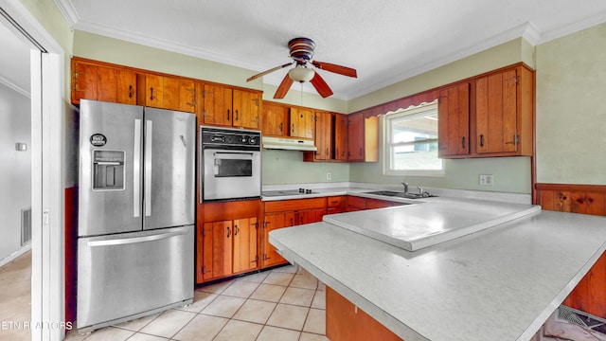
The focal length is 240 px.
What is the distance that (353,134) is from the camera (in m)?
3.89

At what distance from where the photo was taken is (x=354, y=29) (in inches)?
84.7

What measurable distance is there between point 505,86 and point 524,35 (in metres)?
0.44

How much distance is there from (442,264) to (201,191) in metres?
2.20

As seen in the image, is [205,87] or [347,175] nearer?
[205,87]

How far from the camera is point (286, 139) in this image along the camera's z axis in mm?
3098

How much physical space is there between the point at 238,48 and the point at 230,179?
139cm

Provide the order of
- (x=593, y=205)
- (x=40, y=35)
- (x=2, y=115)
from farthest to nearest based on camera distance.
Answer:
(x=2, y=115) → (x=593, y=205) → (x=40, y=35)

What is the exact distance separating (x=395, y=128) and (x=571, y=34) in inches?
74.4

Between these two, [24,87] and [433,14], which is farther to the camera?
[24,87]

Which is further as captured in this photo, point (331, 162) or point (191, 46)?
point (331, 162)

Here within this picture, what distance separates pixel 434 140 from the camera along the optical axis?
3051 millimetres

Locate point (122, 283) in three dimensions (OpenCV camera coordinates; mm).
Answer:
(-1431, 898, 1884)

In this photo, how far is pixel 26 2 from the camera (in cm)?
138

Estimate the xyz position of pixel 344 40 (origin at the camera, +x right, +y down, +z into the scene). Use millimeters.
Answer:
(405, -1279, 2332)

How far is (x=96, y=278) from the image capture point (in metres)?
1.81

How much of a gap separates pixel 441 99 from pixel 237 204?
2600 millimetres

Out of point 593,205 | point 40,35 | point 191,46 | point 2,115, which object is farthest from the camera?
point 2,115

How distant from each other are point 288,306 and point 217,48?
2.68m

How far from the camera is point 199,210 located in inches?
95.9

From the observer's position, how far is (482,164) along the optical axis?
2514 millimetres

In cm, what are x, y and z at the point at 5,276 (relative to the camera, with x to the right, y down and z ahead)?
(-330, 117, 263)

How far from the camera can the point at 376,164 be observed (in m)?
3.77
